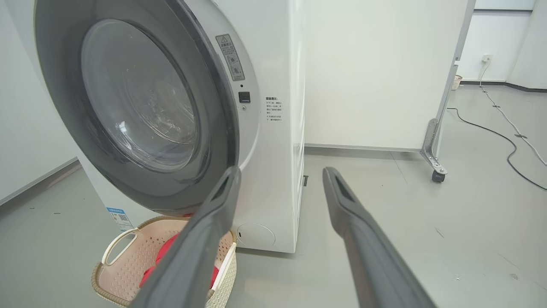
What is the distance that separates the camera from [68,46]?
375 millimetres

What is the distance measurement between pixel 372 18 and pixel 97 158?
3.117 feet

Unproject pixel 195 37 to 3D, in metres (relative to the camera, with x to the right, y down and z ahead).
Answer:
(-0.099, -0.153, 0.273)

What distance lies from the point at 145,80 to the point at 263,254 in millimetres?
533

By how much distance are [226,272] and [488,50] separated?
3.283 metres

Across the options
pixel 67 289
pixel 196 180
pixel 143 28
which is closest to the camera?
pixel 143 28

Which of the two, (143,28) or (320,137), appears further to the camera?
(320,137)

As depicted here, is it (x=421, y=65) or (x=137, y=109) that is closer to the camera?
(x=137, y=109)

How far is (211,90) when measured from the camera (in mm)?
308

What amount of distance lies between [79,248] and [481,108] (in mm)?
2573

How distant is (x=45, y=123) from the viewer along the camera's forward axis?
896mm

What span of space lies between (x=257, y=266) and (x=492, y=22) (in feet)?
10.491

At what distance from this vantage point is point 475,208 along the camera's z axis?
0.715m

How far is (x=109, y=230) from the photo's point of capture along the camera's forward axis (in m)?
0.715

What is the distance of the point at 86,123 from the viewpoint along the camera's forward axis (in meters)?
0.458

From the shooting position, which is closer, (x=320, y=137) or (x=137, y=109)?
(x=137, y=109)

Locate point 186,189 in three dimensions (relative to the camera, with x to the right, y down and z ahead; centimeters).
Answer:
(-18.3, 7.8, 45.3)

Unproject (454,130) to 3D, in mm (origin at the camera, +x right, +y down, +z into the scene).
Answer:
(1159, -144, 1291)

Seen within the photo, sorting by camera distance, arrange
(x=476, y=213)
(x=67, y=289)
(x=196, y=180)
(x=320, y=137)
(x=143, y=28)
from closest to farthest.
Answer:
(x=143, y=28)
(x=196, y=180)
(x=67, y=289)
(x=476, y=213)
(x=320, y=137)

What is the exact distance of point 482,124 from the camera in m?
1.337

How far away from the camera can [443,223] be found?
66.9 centimetres

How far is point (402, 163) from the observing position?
1003 mm

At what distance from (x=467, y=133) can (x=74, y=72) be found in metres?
1.807
